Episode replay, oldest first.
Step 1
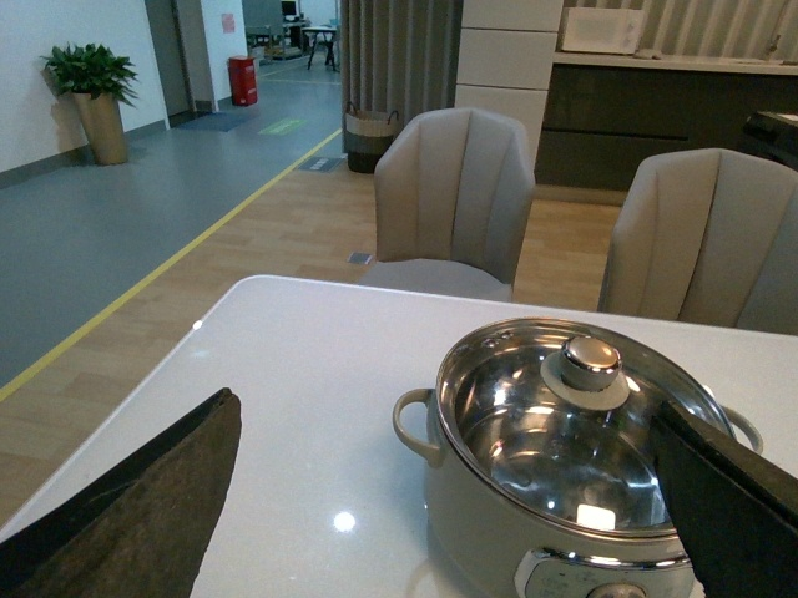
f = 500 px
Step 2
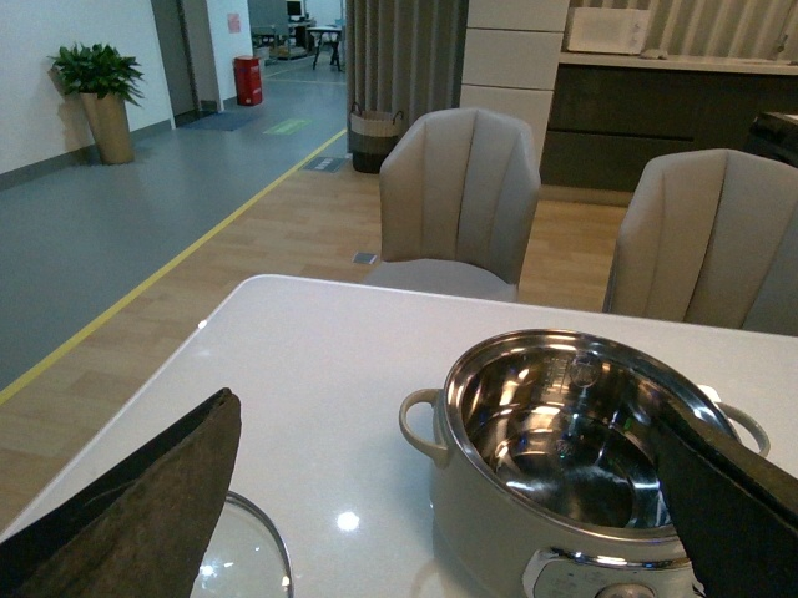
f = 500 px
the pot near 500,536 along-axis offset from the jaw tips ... 144 millimetres
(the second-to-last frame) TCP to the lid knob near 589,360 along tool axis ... 230 millimetres
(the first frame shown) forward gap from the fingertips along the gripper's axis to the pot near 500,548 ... 138 millimetres
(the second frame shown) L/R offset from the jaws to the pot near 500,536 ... Right: 64 millimetres
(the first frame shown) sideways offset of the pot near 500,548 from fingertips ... Right: 63 millimetres
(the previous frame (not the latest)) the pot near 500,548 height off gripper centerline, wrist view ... Down: 249 millimetres
